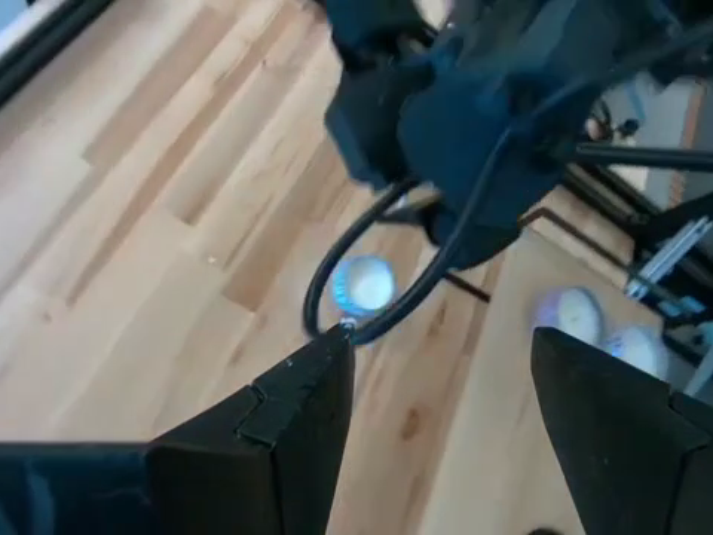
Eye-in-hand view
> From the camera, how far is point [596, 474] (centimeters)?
7.5 cm
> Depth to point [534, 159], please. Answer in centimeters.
17.0 cm
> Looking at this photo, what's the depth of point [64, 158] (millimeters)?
452 mm
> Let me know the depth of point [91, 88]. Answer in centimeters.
47.8 cm
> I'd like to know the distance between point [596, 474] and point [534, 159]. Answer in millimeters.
123 mm
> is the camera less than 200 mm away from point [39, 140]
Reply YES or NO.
NO
